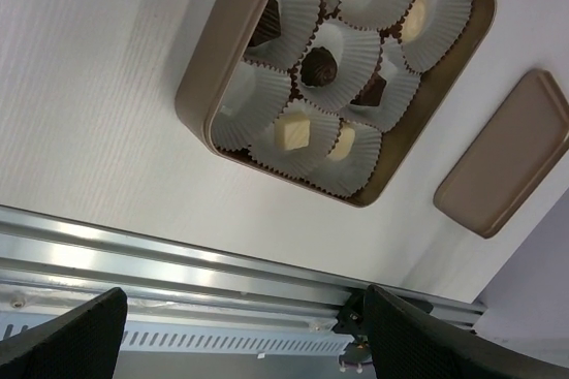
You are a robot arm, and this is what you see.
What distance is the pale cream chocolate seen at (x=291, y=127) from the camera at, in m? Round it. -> 0.32
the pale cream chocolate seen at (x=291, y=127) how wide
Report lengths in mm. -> 28
